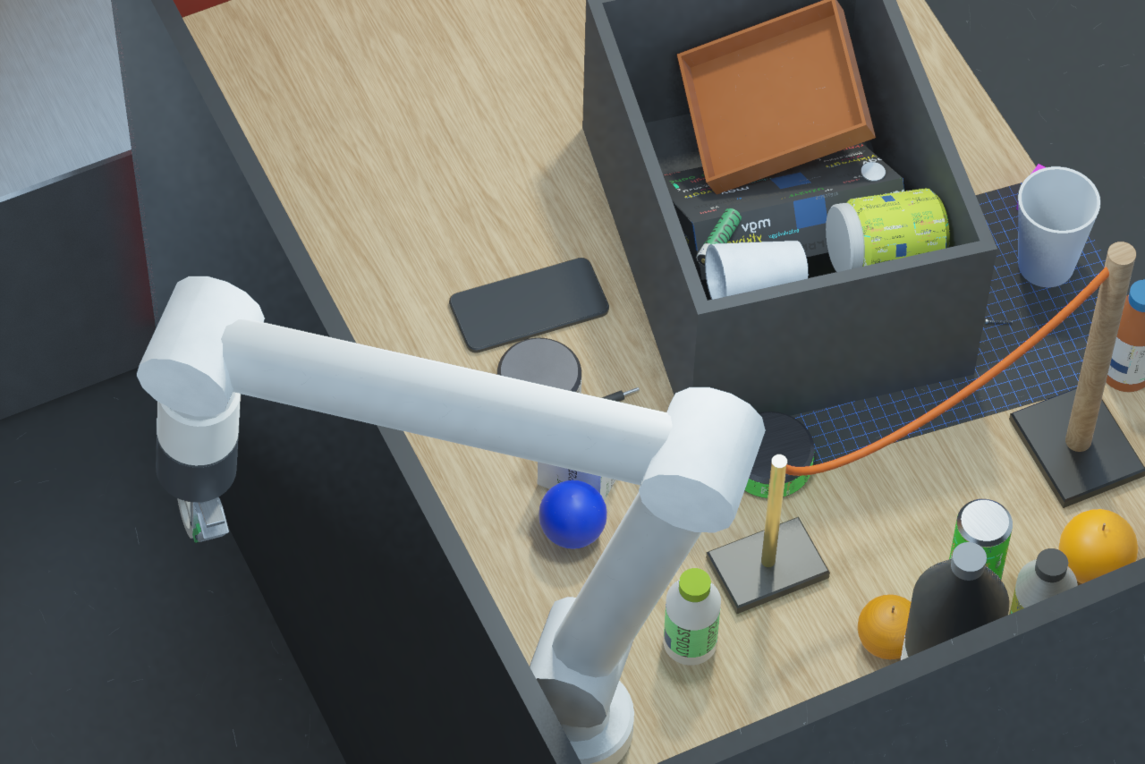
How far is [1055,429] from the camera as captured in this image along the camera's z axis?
12.574 feet

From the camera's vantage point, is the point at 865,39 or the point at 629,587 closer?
the point at 629,587

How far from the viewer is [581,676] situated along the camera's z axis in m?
3.496

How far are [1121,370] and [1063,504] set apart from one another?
15.6cm

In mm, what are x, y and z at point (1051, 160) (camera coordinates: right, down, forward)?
(616, -285, 4953)

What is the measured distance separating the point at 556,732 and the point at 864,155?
2.605ft

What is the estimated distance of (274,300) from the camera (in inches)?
151.18

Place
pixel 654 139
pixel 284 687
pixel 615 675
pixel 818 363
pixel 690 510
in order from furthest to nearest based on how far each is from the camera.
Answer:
1. pixel 284 687
2. pixel 654 139
3. pixel 818 363
4. pixel 615 675
5. pixel 690 510

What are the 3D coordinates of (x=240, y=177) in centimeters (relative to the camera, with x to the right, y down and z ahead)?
(-32.6, -20.0, 377.3)

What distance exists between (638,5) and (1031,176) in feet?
1.419

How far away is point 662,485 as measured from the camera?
3.160 m

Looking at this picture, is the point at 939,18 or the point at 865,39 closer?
the point at 865,39

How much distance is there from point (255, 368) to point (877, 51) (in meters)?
0.942

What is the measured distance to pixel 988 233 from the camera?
3.710 meters

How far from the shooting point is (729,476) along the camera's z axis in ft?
10.349

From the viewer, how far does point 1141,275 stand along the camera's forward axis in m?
4.856

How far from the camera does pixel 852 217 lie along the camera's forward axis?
375.4cm
